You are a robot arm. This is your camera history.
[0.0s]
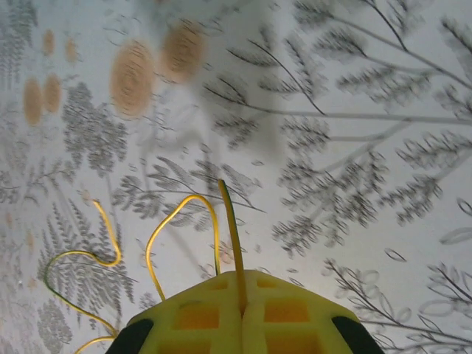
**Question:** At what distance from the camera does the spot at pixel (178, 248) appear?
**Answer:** roughly 14.9 cm

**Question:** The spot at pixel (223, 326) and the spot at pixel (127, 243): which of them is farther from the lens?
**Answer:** the spot at pixel (127, 243)

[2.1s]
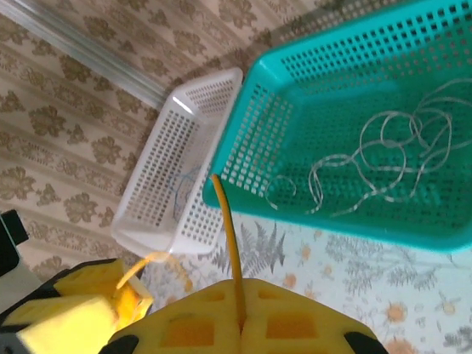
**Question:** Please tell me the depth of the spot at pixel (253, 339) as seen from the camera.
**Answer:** roughly 6.2 cm

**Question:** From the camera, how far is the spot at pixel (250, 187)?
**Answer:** roughly 51.4 cm

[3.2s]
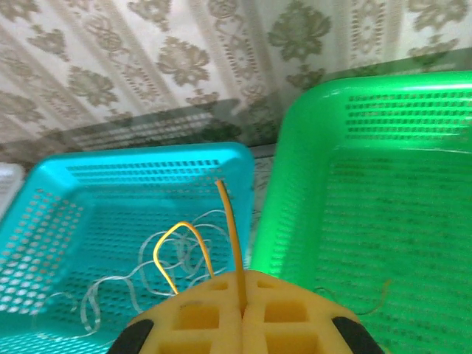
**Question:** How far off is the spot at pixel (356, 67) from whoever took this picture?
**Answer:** roughly 34.7 cm

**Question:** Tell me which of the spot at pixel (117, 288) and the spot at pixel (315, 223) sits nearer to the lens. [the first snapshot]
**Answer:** the spot at pixel (315, 223)

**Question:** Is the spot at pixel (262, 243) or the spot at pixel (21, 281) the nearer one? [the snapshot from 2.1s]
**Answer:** the spot at pixel (21, 281)

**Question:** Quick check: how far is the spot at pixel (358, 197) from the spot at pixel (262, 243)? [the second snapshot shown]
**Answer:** roughly 16.2 cm

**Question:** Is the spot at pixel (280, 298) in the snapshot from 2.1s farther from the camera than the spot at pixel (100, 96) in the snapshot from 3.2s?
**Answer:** no

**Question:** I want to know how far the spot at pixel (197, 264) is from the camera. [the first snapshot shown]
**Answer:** roughly 14.2 cm

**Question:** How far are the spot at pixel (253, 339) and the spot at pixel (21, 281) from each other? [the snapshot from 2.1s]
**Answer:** roughly 20.4 cm

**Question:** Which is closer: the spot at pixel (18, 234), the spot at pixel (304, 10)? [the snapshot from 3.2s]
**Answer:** the spot at pixel (304, 10)

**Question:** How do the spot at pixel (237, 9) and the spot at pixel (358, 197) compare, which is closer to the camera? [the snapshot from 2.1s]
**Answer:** the spot at pixel (358, 197)

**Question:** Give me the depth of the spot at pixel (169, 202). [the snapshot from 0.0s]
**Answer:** roughly 15.1 cm

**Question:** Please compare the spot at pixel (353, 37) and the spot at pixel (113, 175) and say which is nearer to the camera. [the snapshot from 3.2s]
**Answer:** the spot at pixel (353, 37)

